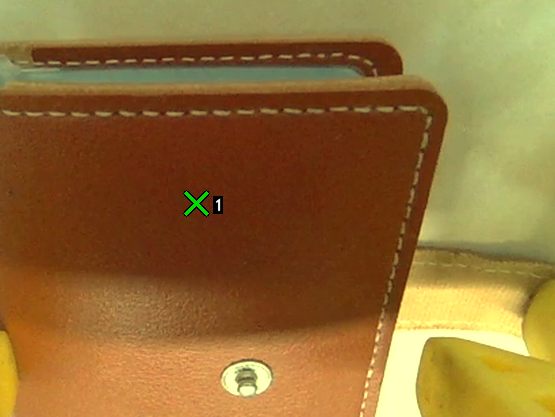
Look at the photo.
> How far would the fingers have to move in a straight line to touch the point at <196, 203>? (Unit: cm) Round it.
about 3 centimeters
